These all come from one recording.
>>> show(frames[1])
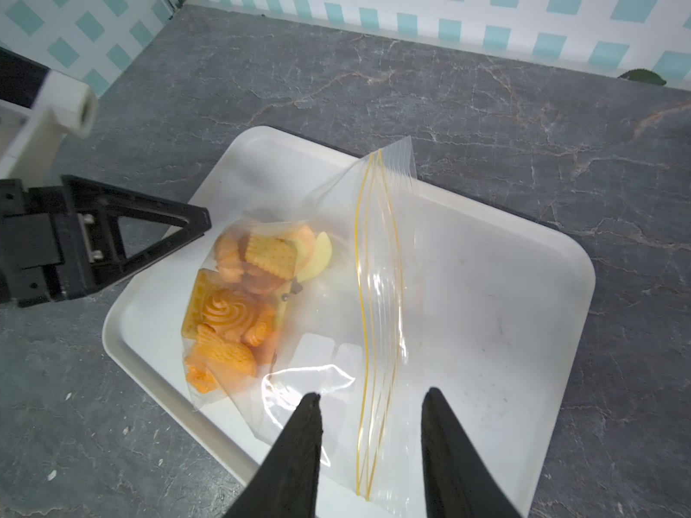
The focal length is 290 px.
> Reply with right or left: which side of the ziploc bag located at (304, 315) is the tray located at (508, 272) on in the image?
right
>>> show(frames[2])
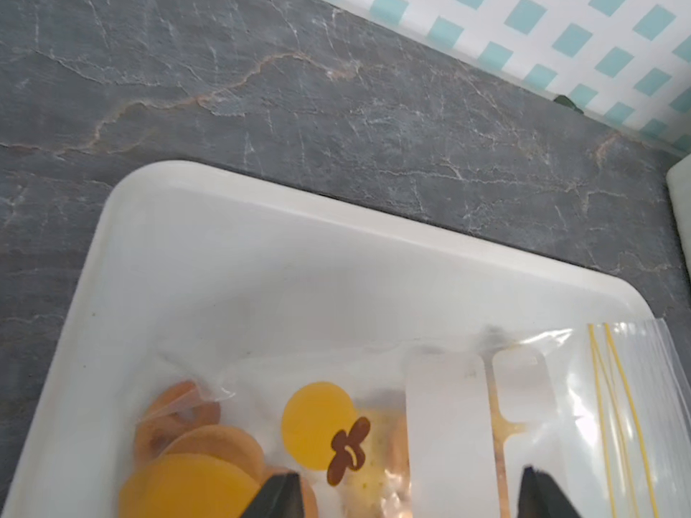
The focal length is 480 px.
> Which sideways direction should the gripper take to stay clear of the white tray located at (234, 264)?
right
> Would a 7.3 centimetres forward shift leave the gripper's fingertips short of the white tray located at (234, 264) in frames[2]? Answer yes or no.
yes
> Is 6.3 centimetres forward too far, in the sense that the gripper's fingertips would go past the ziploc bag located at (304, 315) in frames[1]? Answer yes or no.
no
